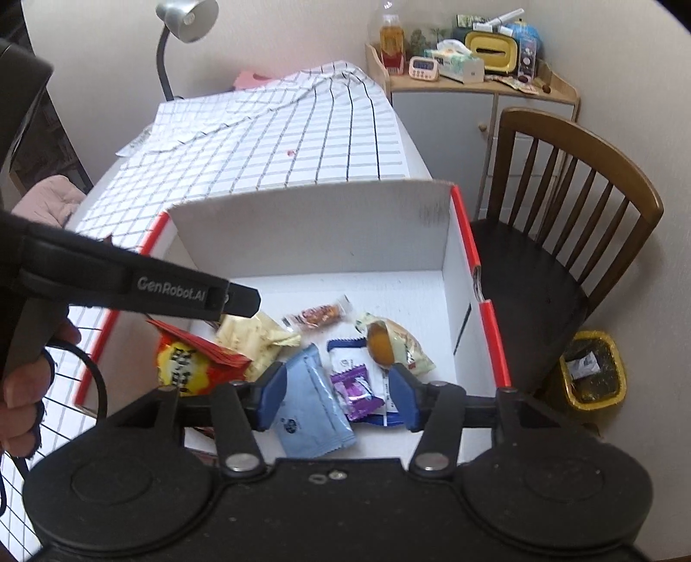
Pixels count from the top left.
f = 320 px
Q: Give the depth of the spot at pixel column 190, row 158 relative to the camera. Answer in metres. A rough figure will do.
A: About 0.61 metres from the camera.
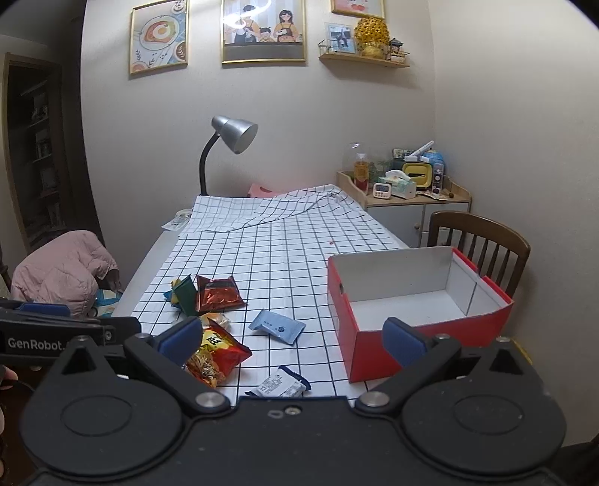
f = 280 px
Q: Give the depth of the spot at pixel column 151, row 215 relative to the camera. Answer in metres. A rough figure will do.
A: About 1.27 metres from the camera.
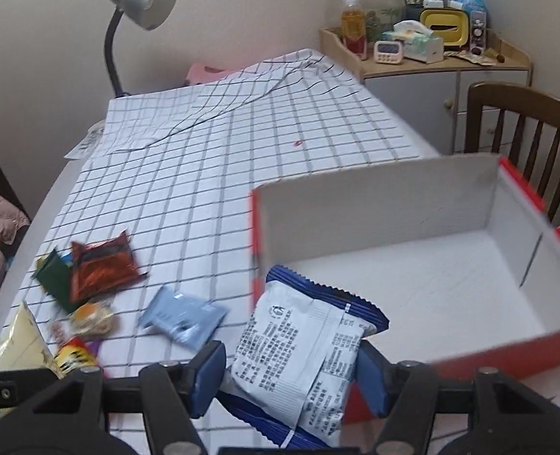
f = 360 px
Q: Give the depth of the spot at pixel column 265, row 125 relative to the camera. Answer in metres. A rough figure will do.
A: About 0.74 metres from the camera.
